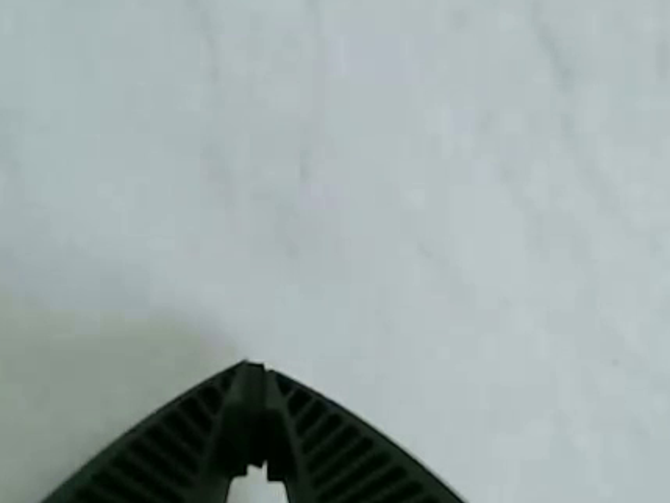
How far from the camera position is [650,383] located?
144mm

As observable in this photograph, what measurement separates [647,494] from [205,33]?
12.9 centimetres

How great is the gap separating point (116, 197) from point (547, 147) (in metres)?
0.089

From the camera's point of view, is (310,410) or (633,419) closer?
(310,410)

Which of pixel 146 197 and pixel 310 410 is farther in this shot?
pixel 146 197

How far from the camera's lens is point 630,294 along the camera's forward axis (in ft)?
0.480

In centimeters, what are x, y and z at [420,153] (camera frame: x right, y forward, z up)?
(1.8, 14.8, 2.0)

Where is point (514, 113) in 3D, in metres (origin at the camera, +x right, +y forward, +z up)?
(0.037, 0.151, 0.029)

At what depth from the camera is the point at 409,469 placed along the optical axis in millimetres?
99

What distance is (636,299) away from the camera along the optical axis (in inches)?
5.76

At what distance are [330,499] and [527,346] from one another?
0.211 feet

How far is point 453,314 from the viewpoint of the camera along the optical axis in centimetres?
14.3

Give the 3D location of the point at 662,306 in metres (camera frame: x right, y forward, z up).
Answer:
(0.066, 0.146, -0.011)

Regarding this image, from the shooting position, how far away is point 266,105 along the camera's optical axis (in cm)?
14.7

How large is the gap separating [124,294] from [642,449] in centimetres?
10.7

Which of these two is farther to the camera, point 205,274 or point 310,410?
point 205,274

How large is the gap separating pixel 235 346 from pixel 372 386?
2.9 centimetres

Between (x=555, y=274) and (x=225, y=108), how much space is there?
7.6 cm

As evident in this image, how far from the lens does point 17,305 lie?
137 mm

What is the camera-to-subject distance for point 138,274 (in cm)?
14.0

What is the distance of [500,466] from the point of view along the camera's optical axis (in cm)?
13.9
